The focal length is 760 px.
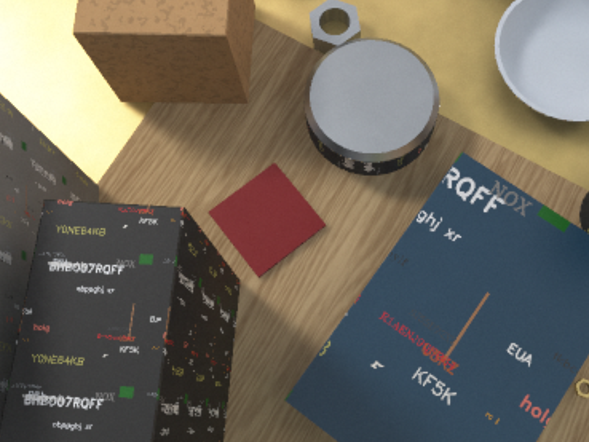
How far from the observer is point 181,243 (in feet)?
1.03

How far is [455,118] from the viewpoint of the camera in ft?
1.62

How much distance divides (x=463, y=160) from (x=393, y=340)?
117 mm

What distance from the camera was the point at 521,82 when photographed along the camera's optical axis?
0.49 meters

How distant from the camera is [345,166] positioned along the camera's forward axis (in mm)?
476

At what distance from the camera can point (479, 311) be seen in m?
0.43

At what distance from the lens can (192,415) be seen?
1.176 feet

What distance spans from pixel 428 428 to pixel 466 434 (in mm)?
21

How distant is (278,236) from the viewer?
47.7cm

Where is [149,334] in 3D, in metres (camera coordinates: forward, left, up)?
(0.301, 0.056, -0.044)

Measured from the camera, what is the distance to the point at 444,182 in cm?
45.1

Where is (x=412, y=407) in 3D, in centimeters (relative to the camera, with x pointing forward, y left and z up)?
(42.0, -6.5, -10.2)

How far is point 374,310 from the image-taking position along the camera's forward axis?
0.43 metres

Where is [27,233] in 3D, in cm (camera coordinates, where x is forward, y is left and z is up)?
(37.2, 12.7, -0.6)
